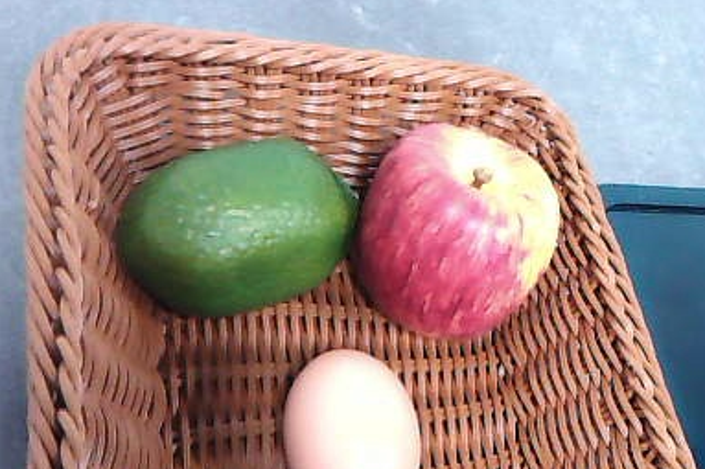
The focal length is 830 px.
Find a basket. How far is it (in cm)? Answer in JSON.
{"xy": [549, 423], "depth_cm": 31.6}
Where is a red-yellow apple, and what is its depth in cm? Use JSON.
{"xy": [459, 225], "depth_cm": 27.5}
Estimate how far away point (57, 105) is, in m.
0.26
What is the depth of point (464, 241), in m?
0.28
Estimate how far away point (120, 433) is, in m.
0.24
